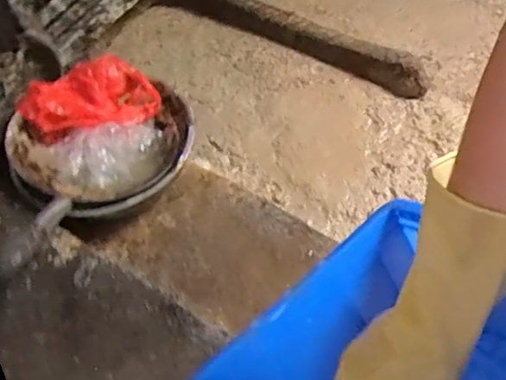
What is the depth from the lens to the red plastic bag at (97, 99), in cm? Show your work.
Edge pixels: (17, 111), (150, 80)
Actual size across the line of sight ≈ 23.3 cm
Size in the image = √((150 − 17)² + (111 − 80)²) = 137 px
Focal length ≈ 540 px
Depth = focal length × actual size ÷ size in the image = 540 × 23.3 ÷ 137 = 91.8 cm
